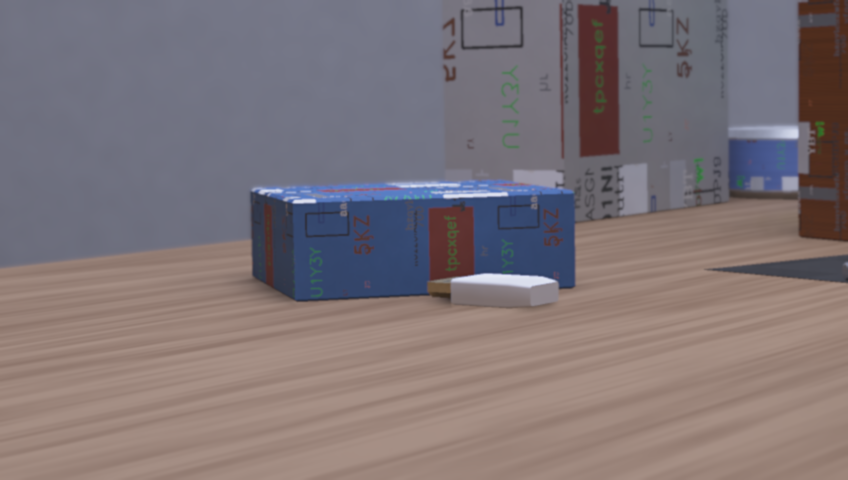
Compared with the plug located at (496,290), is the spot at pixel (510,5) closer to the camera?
No.

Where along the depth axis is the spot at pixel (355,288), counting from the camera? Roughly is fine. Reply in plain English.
Roughly 0.51 m.

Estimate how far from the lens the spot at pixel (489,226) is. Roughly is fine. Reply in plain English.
Maybe 0.52 m.

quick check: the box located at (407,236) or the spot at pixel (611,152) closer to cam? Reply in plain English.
Going with the box located at (407,236).

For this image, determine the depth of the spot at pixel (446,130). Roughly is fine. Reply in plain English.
Estimated at 0.81 m.

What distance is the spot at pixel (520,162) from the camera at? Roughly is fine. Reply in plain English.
The depth is 0.79 m.

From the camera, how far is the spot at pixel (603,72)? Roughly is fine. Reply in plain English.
0.80 m or so.

